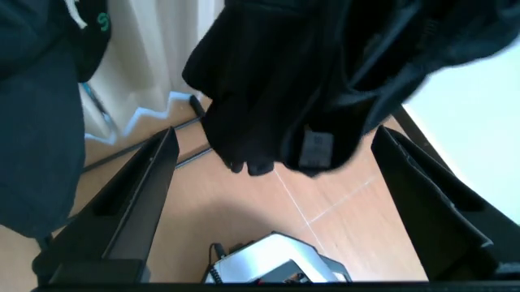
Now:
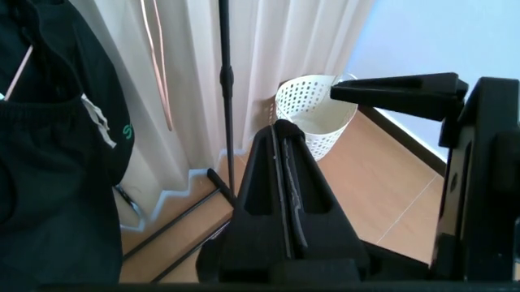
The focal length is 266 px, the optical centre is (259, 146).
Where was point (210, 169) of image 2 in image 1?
[193, 96]
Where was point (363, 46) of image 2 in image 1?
out of view
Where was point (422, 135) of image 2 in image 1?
[415, 106]
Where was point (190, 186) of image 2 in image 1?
[169, 109]
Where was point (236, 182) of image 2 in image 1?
hidden
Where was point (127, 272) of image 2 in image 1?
[90, 181]
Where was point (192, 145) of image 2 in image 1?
[177, 63]
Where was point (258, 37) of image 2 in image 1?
out of view
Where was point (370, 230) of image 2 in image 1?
[340, 187]
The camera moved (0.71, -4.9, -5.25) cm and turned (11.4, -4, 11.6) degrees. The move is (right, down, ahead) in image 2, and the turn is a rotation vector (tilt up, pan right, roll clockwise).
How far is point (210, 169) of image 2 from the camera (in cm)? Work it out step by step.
Same point in image 1: (193, 96)
Lens distortion: small
With the camera's turn undone = (193, 96) rotated by (-11.4, 4, -11.6) degrees = (210, 161)
Parallax in y = 161 - 169 = -8 px, too small to triangulate
Estimated depth ≈ 138.0 cm
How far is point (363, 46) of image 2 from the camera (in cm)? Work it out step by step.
Same point in image 1: out of view, so can't triangulate
Estimated depth ≈ 145.5 cm
